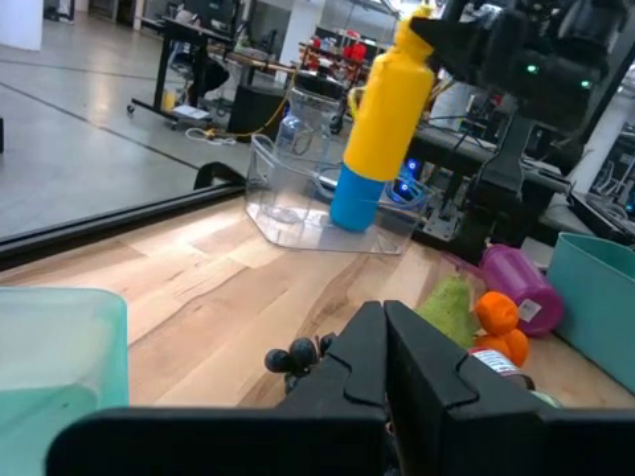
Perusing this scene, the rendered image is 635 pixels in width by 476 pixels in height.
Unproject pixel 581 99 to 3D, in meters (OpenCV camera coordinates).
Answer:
(0.279, -0.146, 0.433)

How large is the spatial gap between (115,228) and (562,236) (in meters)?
0.572

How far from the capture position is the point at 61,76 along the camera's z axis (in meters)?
4.527

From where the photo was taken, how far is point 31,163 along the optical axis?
2634 millimetres

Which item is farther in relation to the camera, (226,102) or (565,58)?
(226,102)

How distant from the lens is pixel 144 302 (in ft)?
1.211

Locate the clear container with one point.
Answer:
(316,198)

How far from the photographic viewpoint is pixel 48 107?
11.977 ft

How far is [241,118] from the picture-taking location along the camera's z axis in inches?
175.00

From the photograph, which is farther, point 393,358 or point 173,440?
point 393,358

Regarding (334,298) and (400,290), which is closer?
(334,298)

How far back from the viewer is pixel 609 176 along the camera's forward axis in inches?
177.67

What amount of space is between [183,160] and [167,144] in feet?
1.134

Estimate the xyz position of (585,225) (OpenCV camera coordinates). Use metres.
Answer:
(0.705, -0.033, 1.077)

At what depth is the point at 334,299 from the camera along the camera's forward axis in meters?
0.460

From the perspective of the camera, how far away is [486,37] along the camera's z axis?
406mm

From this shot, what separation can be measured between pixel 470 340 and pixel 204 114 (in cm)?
418.5

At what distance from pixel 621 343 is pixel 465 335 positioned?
0.237 metres
